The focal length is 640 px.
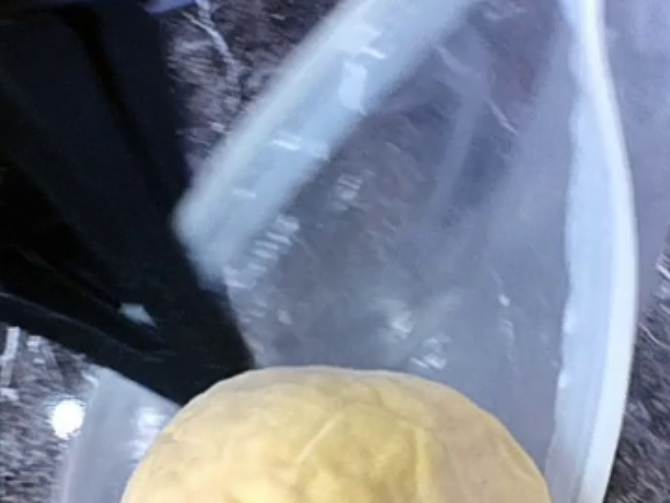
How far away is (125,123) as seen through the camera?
0.109 metres

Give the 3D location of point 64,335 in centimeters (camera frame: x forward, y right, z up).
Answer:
(12.1, -5.5, -1.6)

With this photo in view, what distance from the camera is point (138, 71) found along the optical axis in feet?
0.373

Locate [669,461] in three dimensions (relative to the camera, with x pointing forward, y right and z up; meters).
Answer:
(0.320, 0.194, -0.119)

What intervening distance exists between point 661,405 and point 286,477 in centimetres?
34.1

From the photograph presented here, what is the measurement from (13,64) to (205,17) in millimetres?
531

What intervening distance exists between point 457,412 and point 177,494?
0.039 m

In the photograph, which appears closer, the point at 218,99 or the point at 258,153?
the point at 258,153

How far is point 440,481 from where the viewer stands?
7.4 cm

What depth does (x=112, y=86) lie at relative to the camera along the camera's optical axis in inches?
4.28

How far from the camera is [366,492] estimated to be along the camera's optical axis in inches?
2.70

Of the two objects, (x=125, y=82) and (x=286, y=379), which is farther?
(x=125, y=82)

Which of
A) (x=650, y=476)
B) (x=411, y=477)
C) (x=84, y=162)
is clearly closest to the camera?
(x=411, y=477)

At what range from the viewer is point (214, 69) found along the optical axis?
536 mm

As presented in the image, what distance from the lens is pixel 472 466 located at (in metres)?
0.079

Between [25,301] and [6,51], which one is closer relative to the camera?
[6,51]

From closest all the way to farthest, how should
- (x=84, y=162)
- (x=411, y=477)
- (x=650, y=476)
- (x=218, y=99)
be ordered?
(x=411, y=477) → (x=84, y=162) → (x=650, y=476) → (x=218, y=99)

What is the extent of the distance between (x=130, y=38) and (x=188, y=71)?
45.2 centimetres

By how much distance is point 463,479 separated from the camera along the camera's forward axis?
7.6cm

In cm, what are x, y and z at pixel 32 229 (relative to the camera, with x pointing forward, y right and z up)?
(12.6, -6.5, 0.5)

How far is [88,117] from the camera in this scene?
0.102 meters
